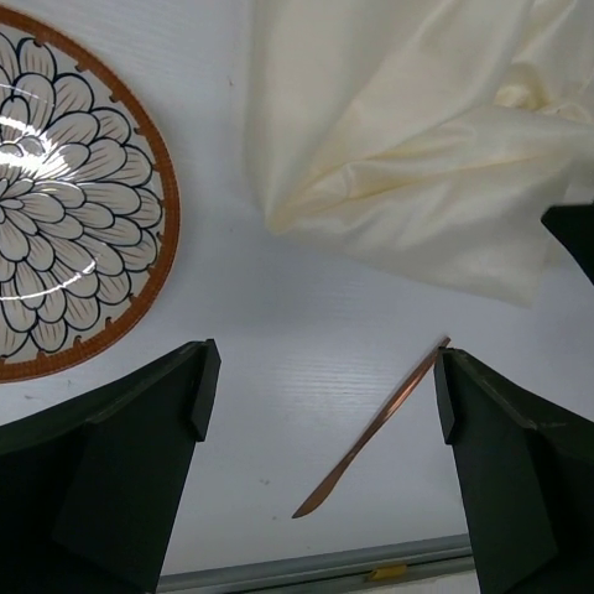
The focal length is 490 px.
Side of the patterned plate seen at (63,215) with respect to the end effector: left or right?
left
how far is the patterned plate in front of gripper along the direction its pointing
In cm, please. Number only.
14.7
